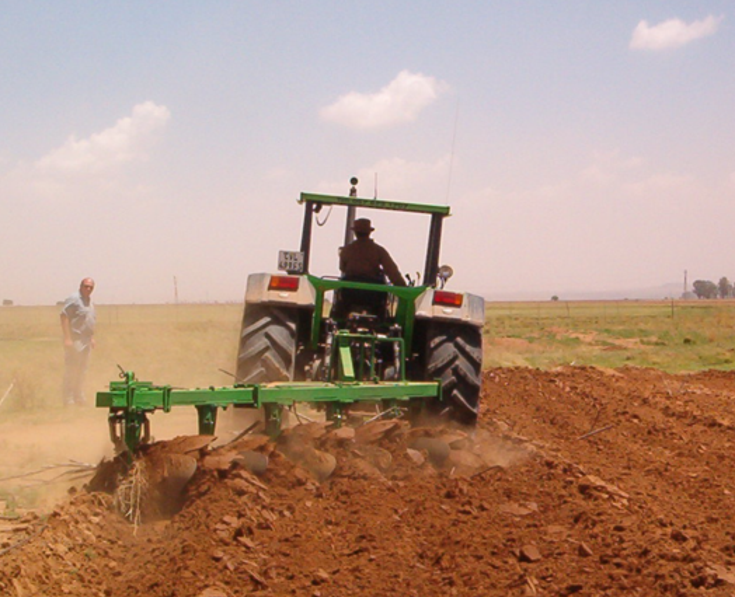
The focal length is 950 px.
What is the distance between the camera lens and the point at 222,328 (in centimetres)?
3540

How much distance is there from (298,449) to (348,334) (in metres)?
1.41

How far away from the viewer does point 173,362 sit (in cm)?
2048

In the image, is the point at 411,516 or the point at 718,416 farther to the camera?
the point at 718,416

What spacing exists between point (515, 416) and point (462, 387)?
3.13 metres

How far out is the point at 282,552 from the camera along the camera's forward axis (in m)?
5.11

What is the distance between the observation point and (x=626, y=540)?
5252 millimetres

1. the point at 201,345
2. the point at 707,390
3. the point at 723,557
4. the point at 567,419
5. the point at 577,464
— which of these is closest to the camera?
the point at 723,557

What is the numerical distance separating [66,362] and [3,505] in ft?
13.9

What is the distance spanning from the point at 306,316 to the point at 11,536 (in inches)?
123

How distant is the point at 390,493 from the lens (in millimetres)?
6270

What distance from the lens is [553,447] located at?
855 centimetres

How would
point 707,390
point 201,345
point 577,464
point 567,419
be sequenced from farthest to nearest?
point 201,345 > point 707,390 > point 567,419 > point 577,464

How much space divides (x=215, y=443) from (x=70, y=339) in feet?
16.1

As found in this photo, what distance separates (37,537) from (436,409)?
3507 mm

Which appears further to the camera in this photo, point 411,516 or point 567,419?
point 567,419

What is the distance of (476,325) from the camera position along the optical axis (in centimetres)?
813

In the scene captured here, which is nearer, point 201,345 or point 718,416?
point 718,416

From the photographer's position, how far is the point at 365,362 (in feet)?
26.6

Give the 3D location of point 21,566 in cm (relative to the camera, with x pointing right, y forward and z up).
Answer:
(-181, 488, -141)

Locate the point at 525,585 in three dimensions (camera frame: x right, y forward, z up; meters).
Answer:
(0.76, 4.61, -1.39)

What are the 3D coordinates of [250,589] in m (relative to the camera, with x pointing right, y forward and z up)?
(-0.56, 4.50, -1.39)

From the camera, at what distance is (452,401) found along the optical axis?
25.6 feet
